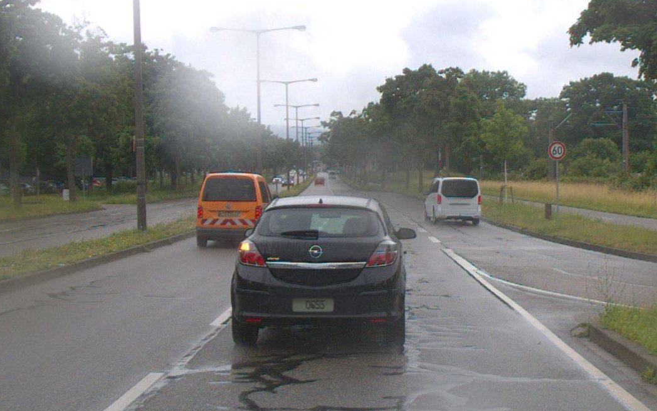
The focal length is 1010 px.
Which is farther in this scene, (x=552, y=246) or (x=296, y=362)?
(x=552, y=246)

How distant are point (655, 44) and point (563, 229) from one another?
9.38 metres

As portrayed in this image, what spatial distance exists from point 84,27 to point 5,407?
62869 millimetres

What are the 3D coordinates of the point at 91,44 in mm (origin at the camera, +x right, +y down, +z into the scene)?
(-15080, -9802, 66018)

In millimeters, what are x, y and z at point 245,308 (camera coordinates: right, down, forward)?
(-717, 853, 8899)

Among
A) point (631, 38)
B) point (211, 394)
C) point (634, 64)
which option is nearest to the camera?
point (211, 394)

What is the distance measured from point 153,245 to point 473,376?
16371 mm

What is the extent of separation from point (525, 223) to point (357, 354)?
93.0ft

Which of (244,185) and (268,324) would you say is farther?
(244,185)

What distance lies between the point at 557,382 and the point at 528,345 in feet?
5.92

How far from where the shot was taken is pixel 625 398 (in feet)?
24.6

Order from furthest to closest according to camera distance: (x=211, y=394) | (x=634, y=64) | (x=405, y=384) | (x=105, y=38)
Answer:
(x=105, y=38) → (x=634, y=64) → (x=405, y=384) → (x=211, y=394)

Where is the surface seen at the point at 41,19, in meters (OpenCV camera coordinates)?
(-15.27, -9.45, 55.25)

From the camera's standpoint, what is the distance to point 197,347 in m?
8.87

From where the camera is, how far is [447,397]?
288 inches

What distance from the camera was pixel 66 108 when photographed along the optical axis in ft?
217

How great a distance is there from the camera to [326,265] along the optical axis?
8.87 metres

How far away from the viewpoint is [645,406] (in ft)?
23.3

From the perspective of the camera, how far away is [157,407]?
705 cm

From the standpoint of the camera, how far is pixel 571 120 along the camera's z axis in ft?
109

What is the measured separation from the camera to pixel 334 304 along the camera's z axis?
346 inches

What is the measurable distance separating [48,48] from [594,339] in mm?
47984

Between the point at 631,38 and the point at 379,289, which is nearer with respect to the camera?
the point at 379,289
